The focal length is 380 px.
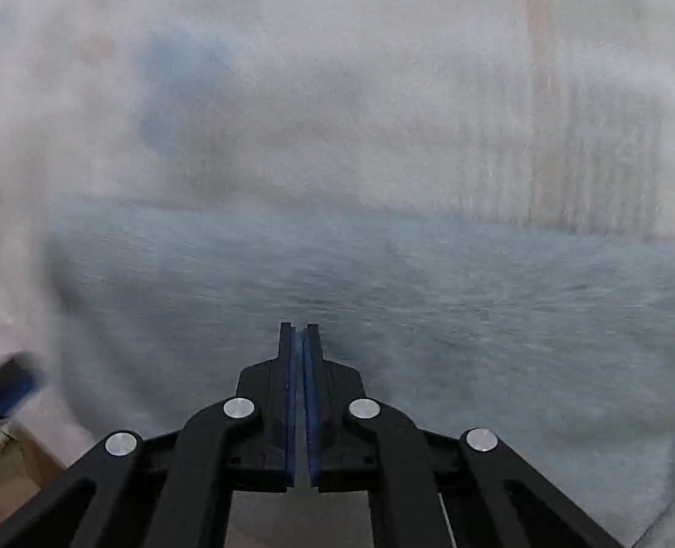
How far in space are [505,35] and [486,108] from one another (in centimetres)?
4.1

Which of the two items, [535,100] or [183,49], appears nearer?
[535,100]

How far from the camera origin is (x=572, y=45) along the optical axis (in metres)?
0.129

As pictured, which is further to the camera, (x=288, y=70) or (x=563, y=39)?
(x=288, y=70)

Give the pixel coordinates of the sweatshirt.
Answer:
(476, 320)

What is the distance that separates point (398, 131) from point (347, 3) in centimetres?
7.8

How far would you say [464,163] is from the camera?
0.157m

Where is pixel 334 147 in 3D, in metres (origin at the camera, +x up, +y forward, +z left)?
(0.061, 0.174, 0.001)

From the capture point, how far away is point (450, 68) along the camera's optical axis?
151 mm

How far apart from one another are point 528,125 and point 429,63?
0.055 m

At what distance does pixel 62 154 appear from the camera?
0.238 meters

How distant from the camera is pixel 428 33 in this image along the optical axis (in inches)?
5.94

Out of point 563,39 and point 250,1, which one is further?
point 250,1

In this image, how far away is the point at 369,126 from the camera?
6.58 inches

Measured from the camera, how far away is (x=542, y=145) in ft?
0.474

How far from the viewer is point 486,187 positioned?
0.156m

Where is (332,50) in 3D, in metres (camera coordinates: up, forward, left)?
(0.113, 0.166, 0.000)

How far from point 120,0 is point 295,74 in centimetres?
19.8
